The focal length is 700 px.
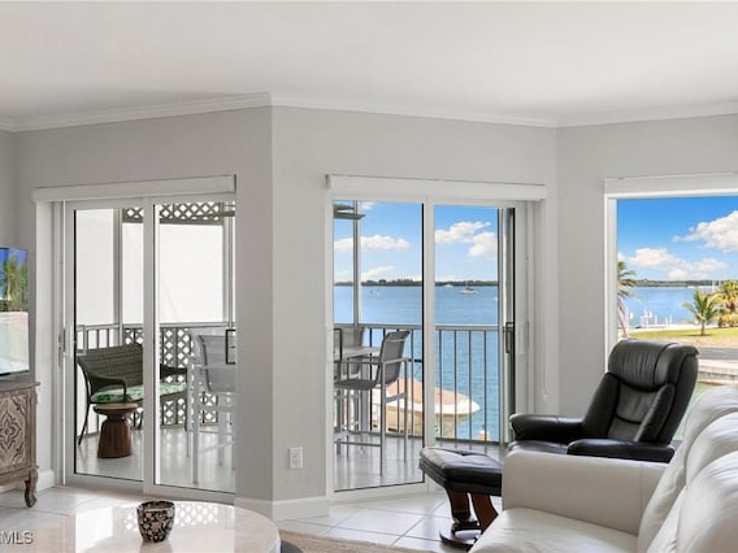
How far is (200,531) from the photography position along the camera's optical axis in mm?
2725

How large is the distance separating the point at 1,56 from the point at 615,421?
3896 mm

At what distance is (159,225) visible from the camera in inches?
187

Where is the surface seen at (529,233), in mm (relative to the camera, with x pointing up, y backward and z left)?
(305, -4955, -1124)

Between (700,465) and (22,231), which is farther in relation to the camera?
(22,231)

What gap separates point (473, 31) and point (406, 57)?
18.8 inches

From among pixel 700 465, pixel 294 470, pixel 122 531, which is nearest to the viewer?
pixel 700 465

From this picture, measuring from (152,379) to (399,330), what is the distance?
1.70 metres

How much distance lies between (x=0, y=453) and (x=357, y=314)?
239cm

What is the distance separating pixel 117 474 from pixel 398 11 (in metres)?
3.65

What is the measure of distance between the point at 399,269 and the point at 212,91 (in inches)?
65.4

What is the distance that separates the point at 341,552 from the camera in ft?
12.0

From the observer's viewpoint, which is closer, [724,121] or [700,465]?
[700,465]

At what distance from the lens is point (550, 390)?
15.9 ft

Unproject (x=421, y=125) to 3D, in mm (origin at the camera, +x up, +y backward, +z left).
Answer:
(991, -4619, -344)

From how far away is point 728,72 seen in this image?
3903 millimetres

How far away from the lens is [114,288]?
16.1 ft

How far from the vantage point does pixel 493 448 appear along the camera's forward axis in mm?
4982

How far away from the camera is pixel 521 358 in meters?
4.97

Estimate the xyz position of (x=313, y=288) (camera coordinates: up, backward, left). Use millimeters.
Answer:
(-77, -4398, 345)

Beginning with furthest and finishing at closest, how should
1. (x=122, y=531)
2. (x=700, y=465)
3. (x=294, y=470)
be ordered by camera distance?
(x=294, y=470) > (x=122, y=531) > (x=700, y=465)

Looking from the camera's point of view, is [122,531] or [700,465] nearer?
[700,465]

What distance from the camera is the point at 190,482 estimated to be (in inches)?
183
